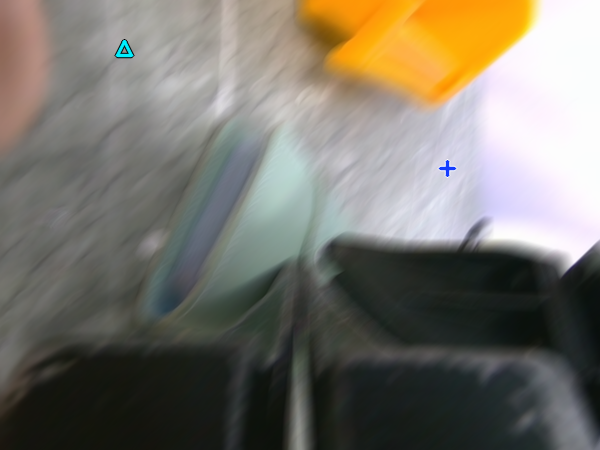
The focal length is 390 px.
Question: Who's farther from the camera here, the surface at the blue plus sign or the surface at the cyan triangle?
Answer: The surface at the blue plus sign.

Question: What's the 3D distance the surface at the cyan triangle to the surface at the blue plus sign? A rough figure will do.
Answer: 349 millimetres.

